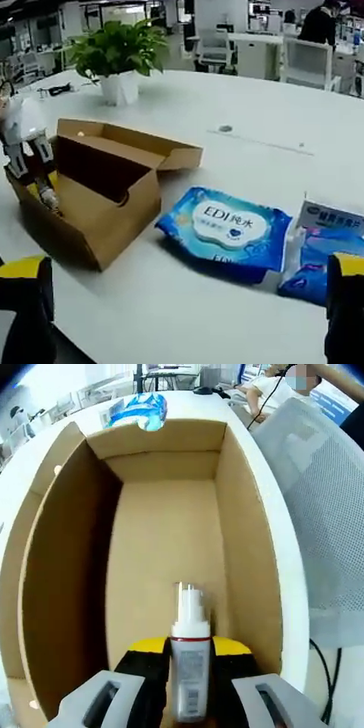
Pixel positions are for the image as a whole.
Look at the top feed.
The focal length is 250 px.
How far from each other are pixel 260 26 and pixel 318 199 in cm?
595.2

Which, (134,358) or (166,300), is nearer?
(134,358)

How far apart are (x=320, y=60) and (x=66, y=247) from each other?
2132 mm

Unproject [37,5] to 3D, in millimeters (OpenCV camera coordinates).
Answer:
(-4123, -4729, 4565)

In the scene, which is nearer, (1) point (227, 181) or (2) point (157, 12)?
(1) point (227, 181)

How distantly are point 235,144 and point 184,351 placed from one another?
0.48 metres

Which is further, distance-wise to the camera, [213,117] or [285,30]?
[285,30]

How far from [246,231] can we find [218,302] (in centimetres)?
10.5

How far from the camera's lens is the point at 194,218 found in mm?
360

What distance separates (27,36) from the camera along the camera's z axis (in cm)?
486.4

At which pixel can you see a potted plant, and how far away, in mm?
[118,53], 728 mm

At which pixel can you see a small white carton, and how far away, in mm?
(335, 216), 310 mm

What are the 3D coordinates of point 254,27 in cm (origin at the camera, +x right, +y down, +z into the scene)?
(173.9, -366.3, 481.3)

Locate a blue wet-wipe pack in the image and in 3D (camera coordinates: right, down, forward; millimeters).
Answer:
(225, 226), at (61, 64, 339)

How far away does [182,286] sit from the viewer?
0.31m

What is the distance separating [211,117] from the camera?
2.384ft

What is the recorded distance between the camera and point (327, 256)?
0.26 m

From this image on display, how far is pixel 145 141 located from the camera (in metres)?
0.57

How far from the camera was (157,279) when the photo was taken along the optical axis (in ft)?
1.06

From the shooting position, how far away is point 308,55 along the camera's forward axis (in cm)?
164.7
